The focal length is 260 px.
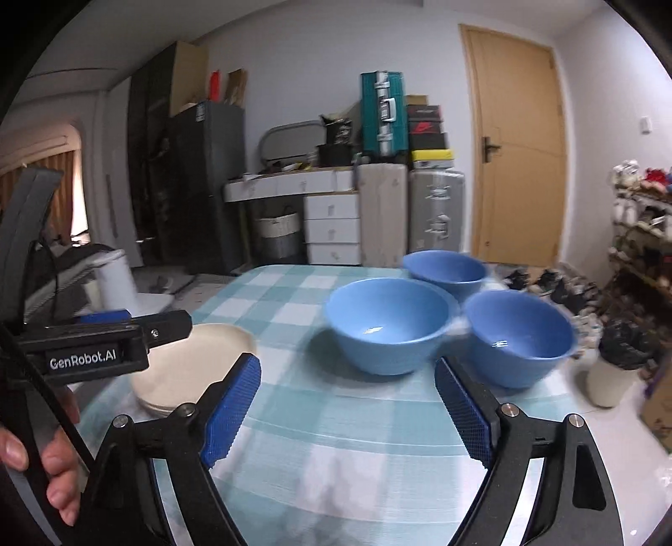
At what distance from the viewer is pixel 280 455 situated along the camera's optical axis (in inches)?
8.54

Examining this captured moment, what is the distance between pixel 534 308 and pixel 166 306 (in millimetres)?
982

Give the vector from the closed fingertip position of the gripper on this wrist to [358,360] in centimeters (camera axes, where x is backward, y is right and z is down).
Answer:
(-16.7, 1.2, 4.5)

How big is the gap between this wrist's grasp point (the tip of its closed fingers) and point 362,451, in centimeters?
15.5

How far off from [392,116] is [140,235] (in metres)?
2.633

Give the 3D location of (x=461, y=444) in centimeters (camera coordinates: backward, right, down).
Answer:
(-21.3, 11.7, 15.9)

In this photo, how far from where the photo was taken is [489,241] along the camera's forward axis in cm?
189.4

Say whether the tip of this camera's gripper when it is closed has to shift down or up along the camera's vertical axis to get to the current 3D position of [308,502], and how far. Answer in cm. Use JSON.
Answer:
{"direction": "down", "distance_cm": 15.0}

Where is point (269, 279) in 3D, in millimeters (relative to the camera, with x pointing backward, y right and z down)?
(-640, -200, -30)

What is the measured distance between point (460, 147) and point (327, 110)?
3.525ft

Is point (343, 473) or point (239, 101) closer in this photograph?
point (343, 473)

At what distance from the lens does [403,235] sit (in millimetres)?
1562

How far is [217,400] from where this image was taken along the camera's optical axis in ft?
0.245

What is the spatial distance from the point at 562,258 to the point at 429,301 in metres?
2.361

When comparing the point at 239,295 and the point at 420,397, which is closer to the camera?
the point at 420,397

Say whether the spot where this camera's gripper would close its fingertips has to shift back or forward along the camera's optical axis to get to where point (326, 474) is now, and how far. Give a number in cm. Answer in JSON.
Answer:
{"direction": "forward", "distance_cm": 6.9}

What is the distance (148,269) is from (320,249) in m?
2.025

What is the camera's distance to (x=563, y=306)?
4.013 ft

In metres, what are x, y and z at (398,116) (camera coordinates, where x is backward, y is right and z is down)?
(-1.294, 0.312, -1.061)

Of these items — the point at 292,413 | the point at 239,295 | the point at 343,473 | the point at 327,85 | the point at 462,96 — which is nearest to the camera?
the point at 343,473

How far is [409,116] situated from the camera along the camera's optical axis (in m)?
1.365

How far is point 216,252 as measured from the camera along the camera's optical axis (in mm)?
1839

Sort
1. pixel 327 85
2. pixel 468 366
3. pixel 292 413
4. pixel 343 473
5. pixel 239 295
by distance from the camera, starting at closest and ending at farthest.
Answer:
pixel 343 473, pixel 292 413, pixel 468 366, pixel 239 295, pixel 327 85

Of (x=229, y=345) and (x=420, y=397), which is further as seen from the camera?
(x=229, y=345)

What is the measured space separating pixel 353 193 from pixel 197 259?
4.685 ft

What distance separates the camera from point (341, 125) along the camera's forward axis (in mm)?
1376

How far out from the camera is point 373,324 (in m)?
0.394
